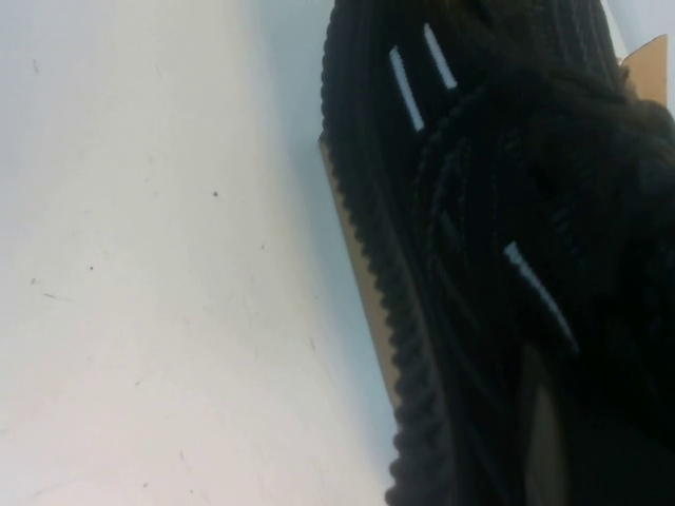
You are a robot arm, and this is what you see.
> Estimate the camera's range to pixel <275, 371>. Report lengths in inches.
16.0 in
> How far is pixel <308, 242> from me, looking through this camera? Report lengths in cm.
45.3 cm
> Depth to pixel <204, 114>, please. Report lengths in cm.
44.9 cm
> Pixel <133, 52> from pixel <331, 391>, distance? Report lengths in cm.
26.8 cm
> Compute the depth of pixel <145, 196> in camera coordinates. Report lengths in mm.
405 mm
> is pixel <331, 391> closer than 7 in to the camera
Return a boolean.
false
